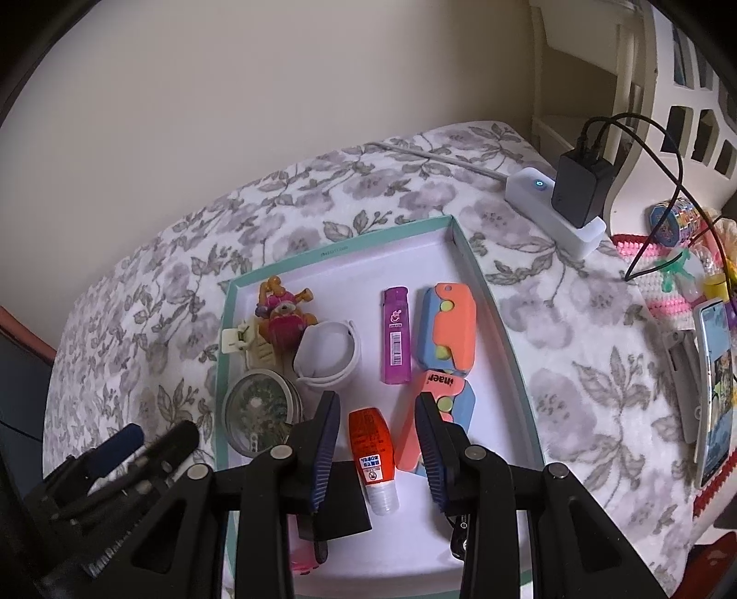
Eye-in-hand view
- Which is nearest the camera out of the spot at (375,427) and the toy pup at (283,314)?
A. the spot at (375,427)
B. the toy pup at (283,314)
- A. the spot at (375,427)
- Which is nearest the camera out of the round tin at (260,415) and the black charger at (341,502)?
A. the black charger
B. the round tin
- A. the black charger
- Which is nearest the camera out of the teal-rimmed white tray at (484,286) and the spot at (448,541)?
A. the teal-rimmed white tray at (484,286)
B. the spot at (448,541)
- B. the spot at (448,541)
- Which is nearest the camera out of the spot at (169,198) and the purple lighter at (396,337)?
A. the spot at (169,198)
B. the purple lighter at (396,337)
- B. the purple lighter at (396,337)
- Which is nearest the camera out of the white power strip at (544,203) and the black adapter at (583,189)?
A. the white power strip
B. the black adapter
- B. the black adapter
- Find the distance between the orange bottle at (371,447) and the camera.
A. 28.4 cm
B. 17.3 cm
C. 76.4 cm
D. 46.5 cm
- B. 17.3 cm
